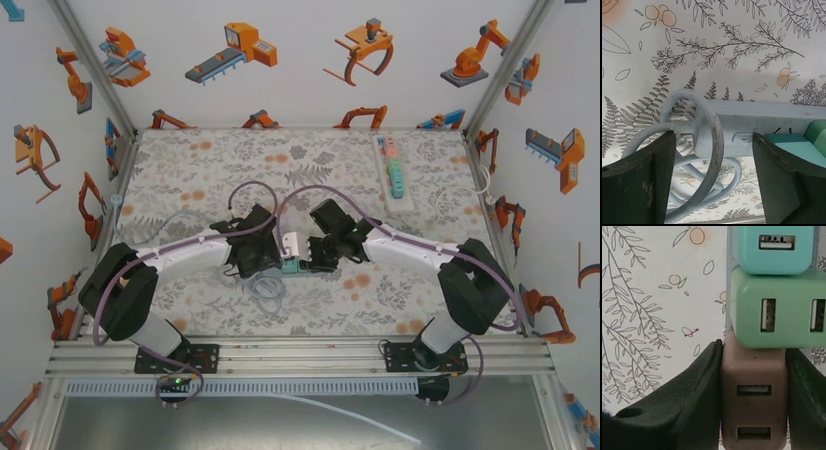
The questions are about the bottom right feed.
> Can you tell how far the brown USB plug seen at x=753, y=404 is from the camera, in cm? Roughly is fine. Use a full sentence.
The estimated depth of the brown USB plug seen at x=753, y=404 from the camera is 12 cm.
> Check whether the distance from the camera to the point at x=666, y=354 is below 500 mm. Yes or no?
yes
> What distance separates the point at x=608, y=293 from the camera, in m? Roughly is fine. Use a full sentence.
Measured from the camera, the point at x=608, y=293 is 0.19 m away.
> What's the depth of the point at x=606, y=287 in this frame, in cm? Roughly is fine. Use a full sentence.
The camera is separated from the point at x=606, y=287 by 19 cm.
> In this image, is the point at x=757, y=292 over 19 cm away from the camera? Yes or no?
no
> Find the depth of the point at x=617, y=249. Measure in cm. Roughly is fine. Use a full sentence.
The point at x=617, y=249 sits 18 cm from the camera.
